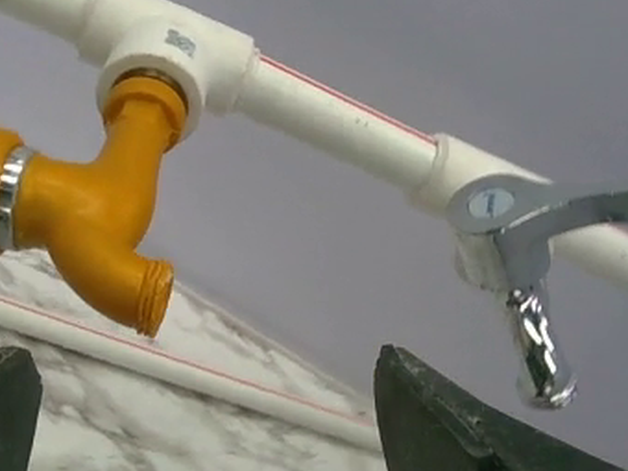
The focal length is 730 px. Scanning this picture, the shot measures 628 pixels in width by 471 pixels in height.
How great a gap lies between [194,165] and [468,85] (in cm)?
26.3

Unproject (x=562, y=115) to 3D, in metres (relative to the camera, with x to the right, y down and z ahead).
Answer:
(0.198, -0.096, 0.610)

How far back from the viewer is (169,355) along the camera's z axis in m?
0.650

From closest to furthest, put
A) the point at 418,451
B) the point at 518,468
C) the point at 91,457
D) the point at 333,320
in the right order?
the point at 518,468 → the point at 418,451 → the point at 91,457 → the point at 333,320

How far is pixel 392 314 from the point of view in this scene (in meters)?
0.735

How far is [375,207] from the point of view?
0.684 metres

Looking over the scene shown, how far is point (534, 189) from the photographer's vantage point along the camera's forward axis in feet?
0.788

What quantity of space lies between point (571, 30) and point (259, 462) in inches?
17.26

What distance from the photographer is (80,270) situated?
0.178 m

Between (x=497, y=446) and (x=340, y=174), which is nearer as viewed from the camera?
(x=497, y=446)

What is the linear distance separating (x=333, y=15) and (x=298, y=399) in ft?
1.174

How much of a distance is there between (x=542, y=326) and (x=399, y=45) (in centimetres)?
40.0

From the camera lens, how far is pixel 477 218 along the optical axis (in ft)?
0.795

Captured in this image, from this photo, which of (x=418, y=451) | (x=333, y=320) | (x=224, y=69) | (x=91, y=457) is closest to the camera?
(x=418, y=451)

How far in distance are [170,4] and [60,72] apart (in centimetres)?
47.6

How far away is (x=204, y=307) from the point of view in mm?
761

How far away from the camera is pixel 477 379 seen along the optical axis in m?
0.749

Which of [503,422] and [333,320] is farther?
[333,320]

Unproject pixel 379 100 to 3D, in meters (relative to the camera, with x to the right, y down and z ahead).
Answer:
(0.054, -0.115, 0.636)

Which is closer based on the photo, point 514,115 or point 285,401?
point 514,115

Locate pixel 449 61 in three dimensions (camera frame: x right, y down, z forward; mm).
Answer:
(108, -140, 609)

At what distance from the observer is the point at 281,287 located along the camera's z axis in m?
0.749

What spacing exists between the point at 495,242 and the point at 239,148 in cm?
47.3
